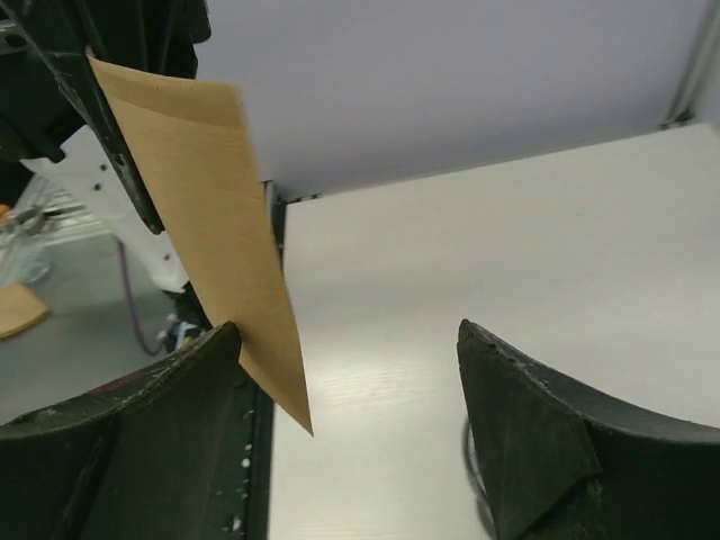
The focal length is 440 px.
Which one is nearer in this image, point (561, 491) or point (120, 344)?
point (561, 491)

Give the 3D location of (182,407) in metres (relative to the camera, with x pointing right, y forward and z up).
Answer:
(-0.040, 0.098, -0.030)

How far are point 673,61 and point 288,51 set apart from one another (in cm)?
60.2

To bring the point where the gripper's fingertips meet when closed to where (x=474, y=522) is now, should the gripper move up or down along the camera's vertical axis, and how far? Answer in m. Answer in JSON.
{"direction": "down", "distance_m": 0.231}

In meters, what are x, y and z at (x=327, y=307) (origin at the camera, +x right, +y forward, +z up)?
(-0.046, 0.637, -0.049)

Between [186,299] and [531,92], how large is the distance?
621 millimetres

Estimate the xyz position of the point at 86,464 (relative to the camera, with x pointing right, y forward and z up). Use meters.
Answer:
(-0.039, 0.062, -0.027)

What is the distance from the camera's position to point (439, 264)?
639mm

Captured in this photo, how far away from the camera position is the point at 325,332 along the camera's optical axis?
2.010 feet

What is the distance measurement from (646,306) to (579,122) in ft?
1.262

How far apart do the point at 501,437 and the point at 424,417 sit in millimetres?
430

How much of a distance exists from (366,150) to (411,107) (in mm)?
110

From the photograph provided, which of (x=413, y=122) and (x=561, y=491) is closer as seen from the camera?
(x=561, y=491)

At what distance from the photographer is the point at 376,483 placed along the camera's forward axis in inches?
18.99

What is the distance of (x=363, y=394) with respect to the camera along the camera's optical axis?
1.793ft

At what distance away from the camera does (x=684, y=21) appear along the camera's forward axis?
64.3cm

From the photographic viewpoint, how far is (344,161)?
0.810 m

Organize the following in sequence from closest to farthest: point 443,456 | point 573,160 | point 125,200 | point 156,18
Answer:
1. point 156,18
2. point 125,200
3. point 443,456
4. point 573,160

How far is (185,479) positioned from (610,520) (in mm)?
85

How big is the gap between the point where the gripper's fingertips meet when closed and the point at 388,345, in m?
0.438

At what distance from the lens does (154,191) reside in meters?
0.131

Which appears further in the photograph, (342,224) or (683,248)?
(342,224)

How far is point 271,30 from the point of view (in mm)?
626

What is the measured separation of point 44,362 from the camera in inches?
26.79

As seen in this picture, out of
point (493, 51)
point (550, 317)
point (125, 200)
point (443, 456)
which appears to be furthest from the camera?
point (493, 51)

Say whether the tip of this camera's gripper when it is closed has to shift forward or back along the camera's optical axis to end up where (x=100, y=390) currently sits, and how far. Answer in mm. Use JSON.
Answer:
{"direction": "back", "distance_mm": 60}

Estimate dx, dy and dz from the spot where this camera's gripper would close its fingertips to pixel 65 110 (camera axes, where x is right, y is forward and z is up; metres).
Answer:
(-0.248, 0.224, 0.160)
